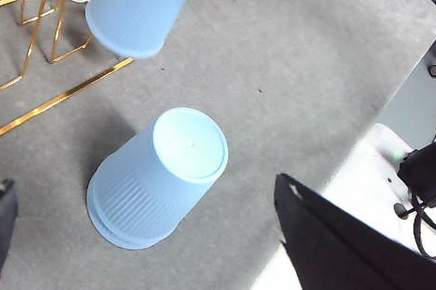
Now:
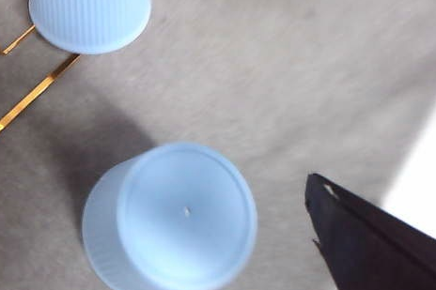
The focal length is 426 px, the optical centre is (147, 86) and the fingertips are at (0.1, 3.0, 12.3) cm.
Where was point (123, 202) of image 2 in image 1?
[156, 131]
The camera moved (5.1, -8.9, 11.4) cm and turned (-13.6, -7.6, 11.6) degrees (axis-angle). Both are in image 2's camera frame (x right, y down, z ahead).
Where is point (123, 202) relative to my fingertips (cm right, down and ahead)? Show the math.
In image 1: (156, 131)
Lens distortion: small
Corrected for the turn = (156, 131) rotated by (13.6, 7.6, -11.6) degrees = (212, 21)
Disparity in y = 21 - 202 = -181 px
Pixels from centre = 21 - 86 = -65 px
Depth = (focal length * move down - pixels from centre * move ahead) / disparity = (426 * (-8.9) - (-65) * 11.4) / (-181) = (-3791.4 - (-741)) / (-181) = -3050.4 / (-181) = 16.9 cm
Right of the camera = (x - centre x) * depth / focal length = (123 - 147) * 16.9 / 426 = -1.0 cm
Down from the camera = (y - centre y) * depth / focal length = (202 - 86) * 16.9 / 426 = 4.6 cm
From the fingertips = (right, down, depth) - fingertips = (-1.0, 4.6, 16.9) - (0.1, 3.0, 12.3) = (-1.1, 1.6, 4.6) cm
Would closing now pinch that exact spot? no
